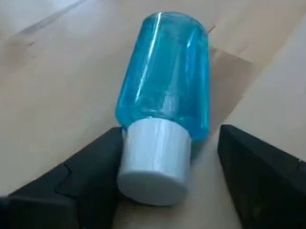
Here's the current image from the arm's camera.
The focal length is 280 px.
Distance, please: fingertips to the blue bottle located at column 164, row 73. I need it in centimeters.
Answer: 2.7 centimeters
